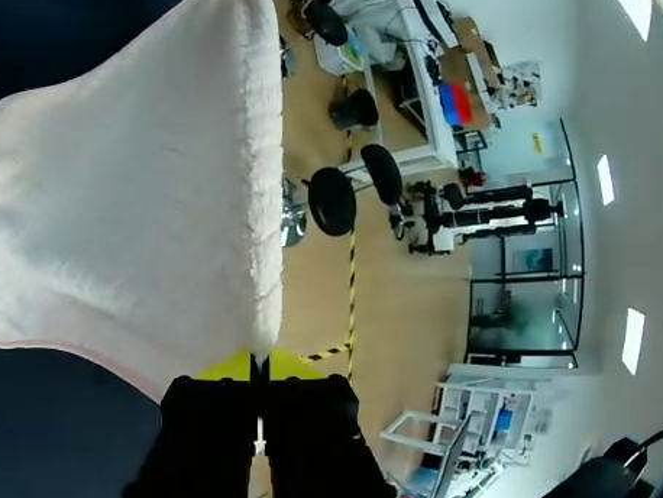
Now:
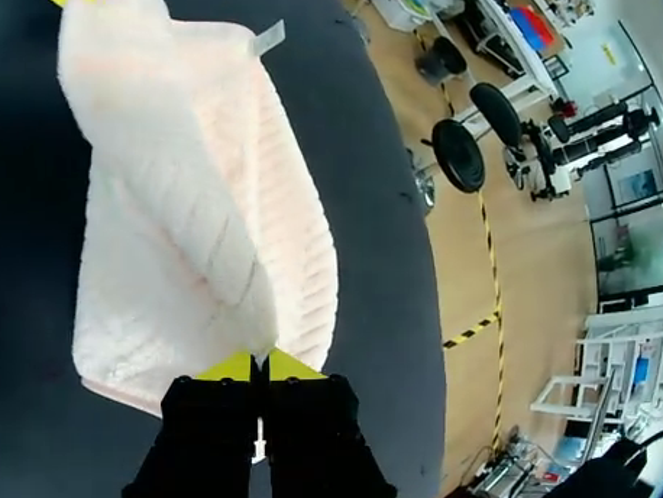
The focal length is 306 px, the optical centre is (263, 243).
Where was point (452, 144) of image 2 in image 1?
[328, 189]
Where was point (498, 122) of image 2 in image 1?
[381, 180]
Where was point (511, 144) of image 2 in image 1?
[390, 201]
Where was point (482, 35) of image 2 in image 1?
[409, 95]
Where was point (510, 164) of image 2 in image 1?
[394, 215]
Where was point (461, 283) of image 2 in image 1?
[314, 311]
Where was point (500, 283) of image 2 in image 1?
[356, 318]
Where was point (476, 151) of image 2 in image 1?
[352, 201]
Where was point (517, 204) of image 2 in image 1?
[392, 252]
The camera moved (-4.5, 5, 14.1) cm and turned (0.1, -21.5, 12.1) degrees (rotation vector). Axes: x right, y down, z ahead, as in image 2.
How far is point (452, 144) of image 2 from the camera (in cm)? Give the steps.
In image 1: (328, 189)
Lens distortion: too large to triangulate
Depth by eye ≈ 95.4 cm
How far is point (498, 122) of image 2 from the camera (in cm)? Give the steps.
In image 1: (381, 180)
Lens distortion: too large to triangulate
Depth by eye ≈ 86.2 cm
